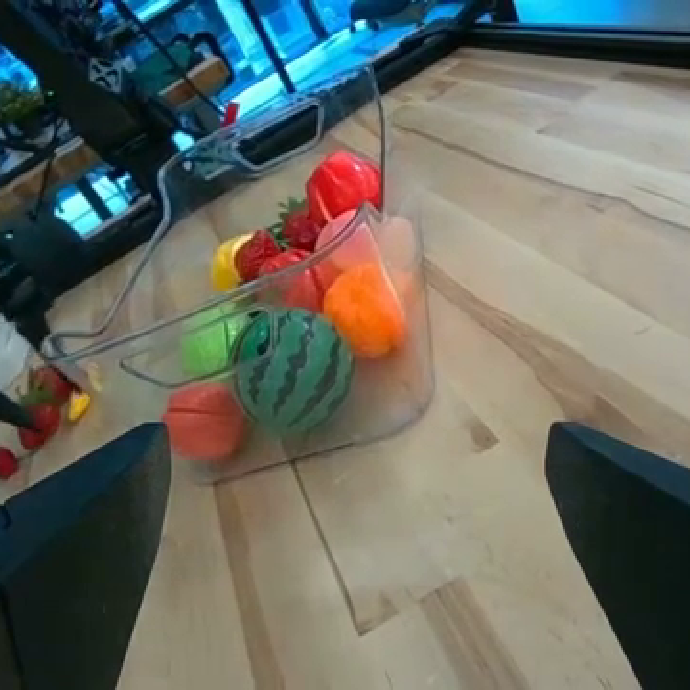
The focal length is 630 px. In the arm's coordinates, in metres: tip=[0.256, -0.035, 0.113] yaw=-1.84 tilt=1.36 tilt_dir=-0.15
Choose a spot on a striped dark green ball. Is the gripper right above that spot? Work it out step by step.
Striped dark green ball: pixel (290, 370)
Where the gripper would land: below the image
Offset right in the image ≈ -0.064 m
Offset up in the image ≈ 0.150 m
Image right, in the arm's axes = (cos(yaw), sin(yaw)) = (cos(-1.84), sin(-1.84)) = (-0.266, -0.964)
Image up, in the arm's axes = (-sin(yaw), cos(yaw)) = (0.964, -0.266)
Move = offset right × image right + offset up × image up = -0.064 × (-0.266, -0.964) + 0.150 × (0.964, -0.266) = (0.162, 0.022) m
Goal = tip + move = (0.256, -0.035) + (0.162, 0.022) = (0.418, -0.013) m
Length of the move = √(0.162² + 0.022²) = 0.163 m
Lined up (within 0.02 m)? 0.163 ≥ 0.02, so no
